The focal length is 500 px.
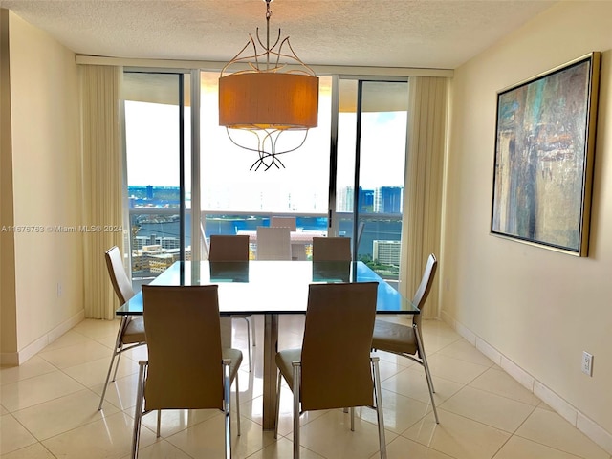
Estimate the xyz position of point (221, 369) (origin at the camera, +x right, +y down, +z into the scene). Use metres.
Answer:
(-0.36, 0.60, 2.15)

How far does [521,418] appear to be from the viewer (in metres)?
2.91

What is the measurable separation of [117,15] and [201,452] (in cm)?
280

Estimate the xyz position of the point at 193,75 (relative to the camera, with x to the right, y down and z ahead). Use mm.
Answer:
(-1065, -1464, 4758)

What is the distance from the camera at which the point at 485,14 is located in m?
3.22

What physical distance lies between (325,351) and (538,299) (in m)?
1.75

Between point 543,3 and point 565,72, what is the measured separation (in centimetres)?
48

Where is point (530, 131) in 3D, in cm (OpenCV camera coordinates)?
(146, -64, 328)

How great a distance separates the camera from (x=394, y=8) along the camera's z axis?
123 inches

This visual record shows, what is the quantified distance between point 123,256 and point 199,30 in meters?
2.28

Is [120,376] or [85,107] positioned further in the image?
[85,107]

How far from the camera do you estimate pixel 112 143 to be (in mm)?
4656

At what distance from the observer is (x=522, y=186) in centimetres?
335

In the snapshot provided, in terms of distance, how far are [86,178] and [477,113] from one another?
354 cm

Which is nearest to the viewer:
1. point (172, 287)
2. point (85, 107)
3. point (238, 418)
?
point (172, 287)

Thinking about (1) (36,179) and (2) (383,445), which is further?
(1) (36,179)

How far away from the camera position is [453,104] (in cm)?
476

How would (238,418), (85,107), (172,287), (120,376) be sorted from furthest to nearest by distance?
(85,107), (120,376), (238,418), (172,287)

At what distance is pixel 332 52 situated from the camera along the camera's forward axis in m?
4.24

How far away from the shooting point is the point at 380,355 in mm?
3928

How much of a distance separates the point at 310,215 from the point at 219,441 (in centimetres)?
331

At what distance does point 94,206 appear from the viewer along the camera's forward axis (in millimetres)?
4703

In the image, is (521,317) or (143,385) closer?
(143,385)
